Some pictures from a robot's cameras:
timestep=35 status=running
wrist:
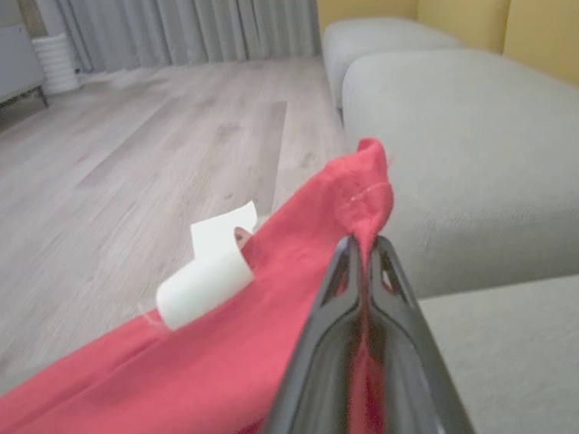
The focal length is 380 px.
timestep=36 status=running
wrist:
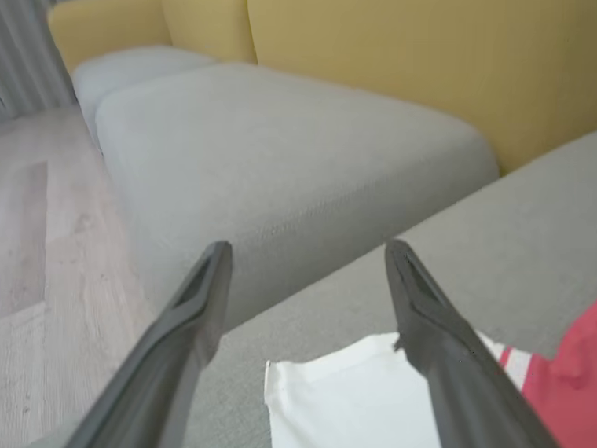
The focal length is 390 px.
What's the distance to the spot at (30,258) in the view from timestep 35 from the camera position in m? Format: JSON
{"answer_m": 1.14}
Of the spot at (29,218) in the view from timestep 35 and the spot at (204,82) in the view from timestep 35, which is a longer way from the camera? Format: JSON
{"answer": "spot at (204,82) in the view from timestep 35"}
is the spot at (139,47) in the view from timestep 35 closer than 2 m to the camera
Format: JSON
{"answer": false}
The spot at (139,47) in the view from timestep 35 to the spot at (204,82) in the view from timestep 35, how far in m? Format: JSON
{"answer_m": 0.99}
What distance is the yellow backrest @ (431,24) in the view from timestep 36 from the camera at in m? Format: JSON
{"answer_m": 0.69}
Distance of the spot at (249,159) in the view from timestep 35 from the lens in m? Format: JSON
{"answer_m": 1.52}
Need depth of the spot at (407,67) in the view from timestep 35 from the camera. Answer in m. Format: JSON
{"answer_m": 1.03}
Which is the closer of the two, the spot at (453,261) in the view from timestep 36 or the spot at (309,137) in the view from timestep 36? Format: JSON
{"answer": "spot at (453,261) in the view from timestep 36"}
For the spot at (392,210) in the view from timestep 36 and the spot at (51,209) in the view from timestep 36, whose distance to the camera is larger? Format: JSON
{"answer": "spot at (51,209) in the view from timestep 36"}
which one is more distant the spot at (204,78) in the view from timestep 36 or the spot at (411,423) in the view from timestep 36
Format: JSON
{"answer": "spot at (204,78) in the view from timestep 36"}
